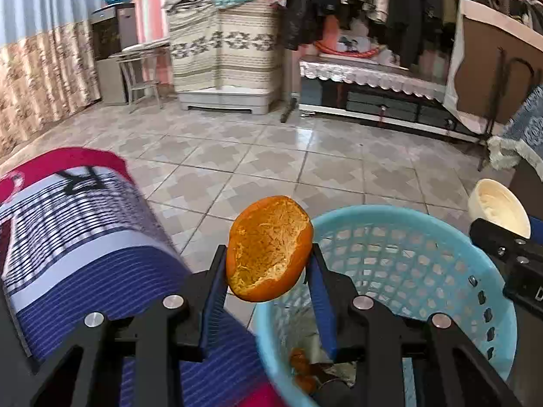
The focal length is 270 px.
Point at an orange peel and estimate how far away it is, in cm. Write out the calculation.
Location: (267, 248)
Edges: (227, 245), (311, 252)
Span in the image = sqrt((311 - 227)^2 + (252 - 245)^2) = 84 px
Actual span: about 3.4 cm
Depth = focal length * actual span / span in the image = 270 * 3.4 / 84 = 10.9 cm
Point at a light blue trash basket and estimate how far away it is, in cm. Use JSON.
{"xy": [419, 240], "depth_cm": 27.2}
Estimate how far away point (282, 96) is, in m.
2.06
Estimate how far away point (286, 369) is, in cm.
14.7
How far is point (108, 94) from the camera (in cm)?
227.8
